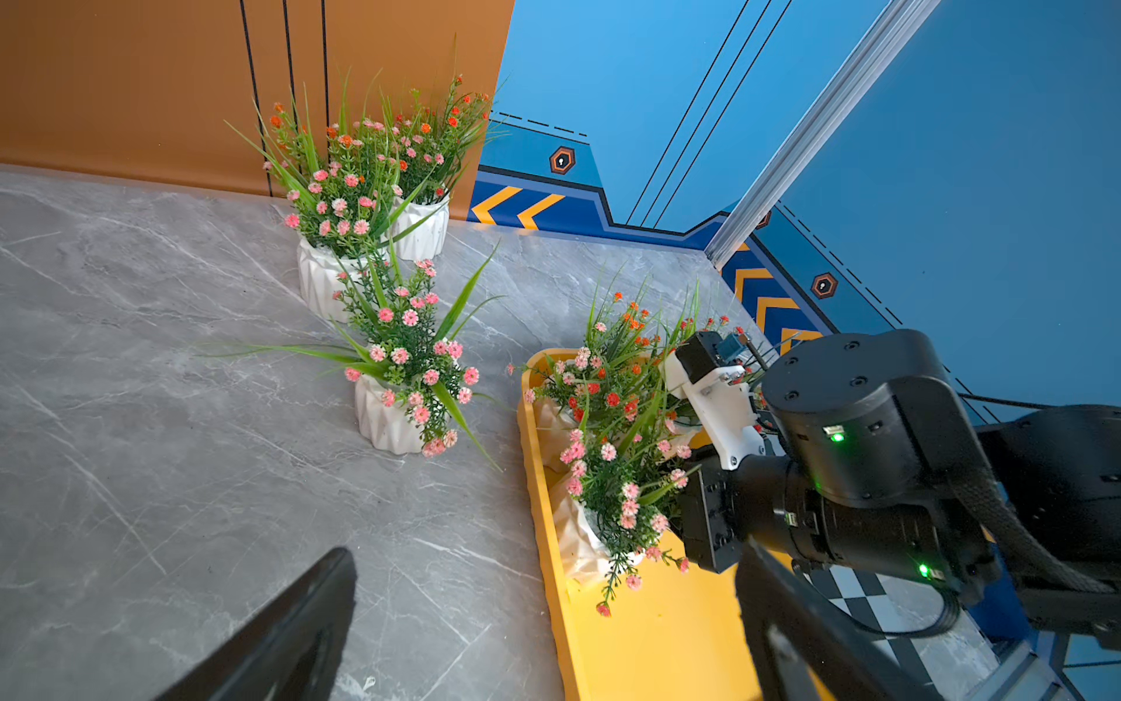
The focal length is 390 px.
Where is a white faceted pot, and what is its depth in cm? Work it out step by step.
Position in the image: (383, 422)
Edge pixels: (355, 392), (411, 452)
Apparent span = sqrt((411 - 355)**2 + (452 - 392)**2) = 82 px
True span ~ 7.4 cm
Distance from the camera = focal length * true span / apparent span = 390 * 7.4 / 82 = 35.2 cm
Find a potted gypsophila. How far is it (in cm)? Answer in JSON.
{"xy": [344, 186], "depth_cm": 34.3}
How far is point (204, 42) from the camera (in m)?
0.412
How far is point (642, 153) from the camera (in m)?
0.687
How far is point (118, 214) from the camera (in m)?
0.423
